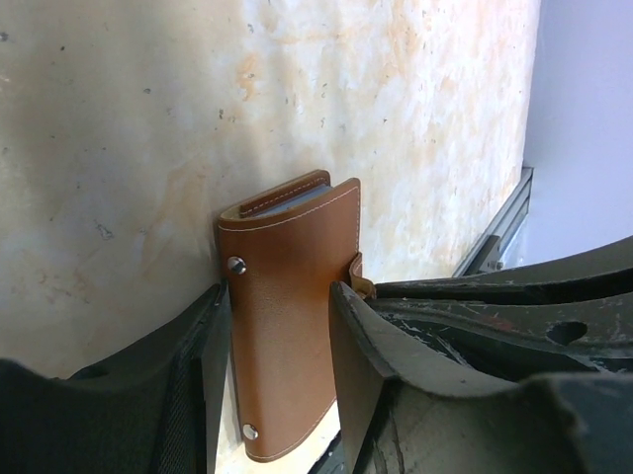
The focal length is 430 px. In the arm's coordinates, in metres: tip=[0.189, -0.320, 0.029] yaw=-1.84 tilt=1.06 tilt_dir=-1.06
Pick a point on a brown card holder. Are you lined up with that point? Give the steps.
Brown card holder: at (289, 246)
Where the gripper would land if lowered vertically: (268, 290)
Gap right in the image: about 0.008 m
Gap up in the image: about 0.015 m
Image right, in the arm's axes = (cos(yaw), sin(yaw)) = (cos(-1.84), sin(-1.84)) = (-0.266, -0.964)
Image up, in the arm's axes = (-sin(yaw), cos(yaw)) = (0.964, -0.266)
Move = gap right * image right + gap up * image up = 0.008 * (-0.266, -0.964) + 0.015 * (0.964, -0.266) = (0.012, -0.012) m
Goal = tip + move = (0.189, -0.320) + (0.012, -0.012) = (0.201, -0.332) m
Length of the move = sqrt(0.012^2 + (-0.012)^2) = 0.017 m
Lined up (within 0.02 m)? 0.017 < 0.02, so yes
